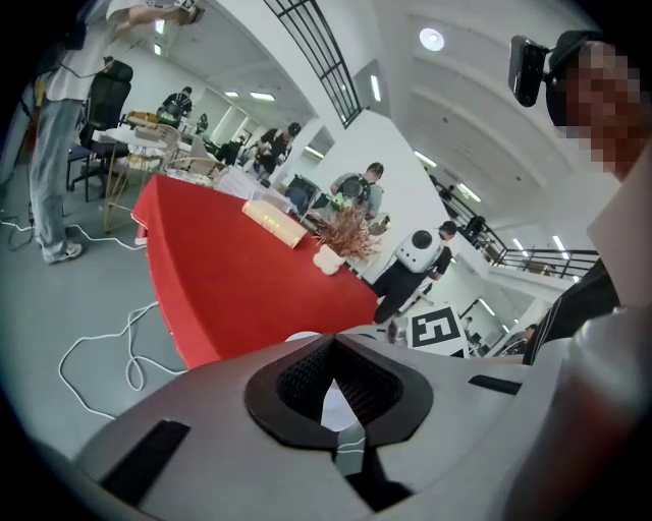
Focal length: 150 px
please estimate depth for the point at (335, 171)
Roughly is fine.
The point at (335, 171) has a depth from the camera of 3.4 m.
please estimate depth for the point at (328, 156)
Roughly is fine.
The point at (328, 156) has a depth from the camera of 3.4 m.
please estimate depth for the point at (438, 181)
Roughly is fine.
The point at (438, 181) has a depth from the camera of 4.0 m.
